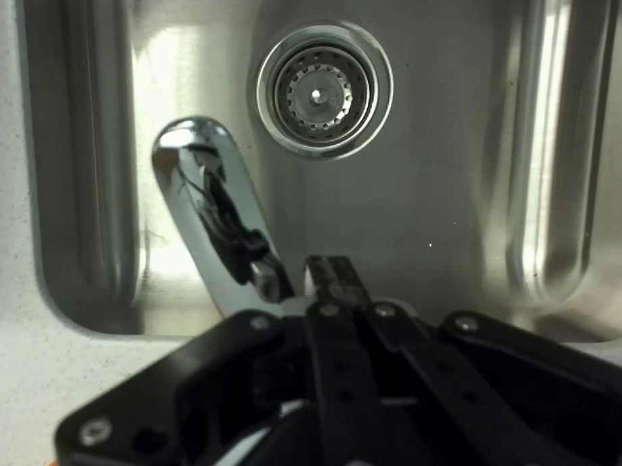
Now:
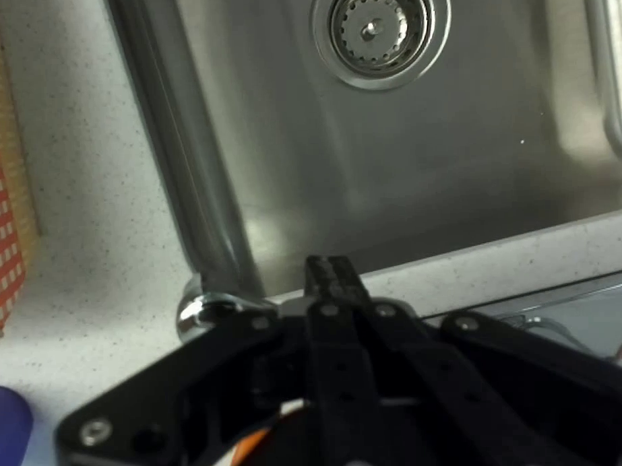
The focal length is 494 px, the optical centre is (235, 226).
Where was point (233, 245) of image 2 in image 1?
[121, 268]
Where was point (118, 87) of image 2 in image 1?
[9, 87]
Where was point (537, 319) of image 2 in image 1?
hidden
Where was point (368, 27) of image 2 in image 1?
[314, 94]
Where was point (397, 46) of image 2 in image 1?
[338, 119]
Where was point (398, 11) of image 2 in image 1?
[347, 87]
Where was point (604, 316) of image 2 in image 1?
hidden
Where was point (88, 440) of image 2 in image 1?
on the gripper
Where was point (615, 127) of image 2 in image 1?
[515, 256]
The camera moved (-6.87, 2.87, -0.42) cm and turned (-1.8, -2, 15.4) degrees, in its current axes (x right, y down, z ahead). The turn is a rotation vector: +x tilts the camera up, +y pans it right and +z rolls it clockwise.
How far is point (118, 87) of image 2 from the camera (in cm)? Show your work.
In image 1: (9, 87)
Lens distortion: small
Without the rotation = (9, 87) rotated by (1.8, 2, -15.4) degrees = (-3, 135)
Parallax in x = -3 - 118 = -121 px
Pixels from centre = -3 - 235 = -238 px
Depth = (focal length * move right - pixels from centre * move ahead) / parallax = (494 * (-6.87) - (-238) * (-0.42)) / (-121) = (-3393.78 - 99.96) / (-121) = -3493.74 / (-121) = 28.9 cm
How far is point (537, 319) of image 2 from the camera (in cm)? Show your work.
In image 1: hidden, so can't triangulate
Depth by eye ≈ 29.8 cm
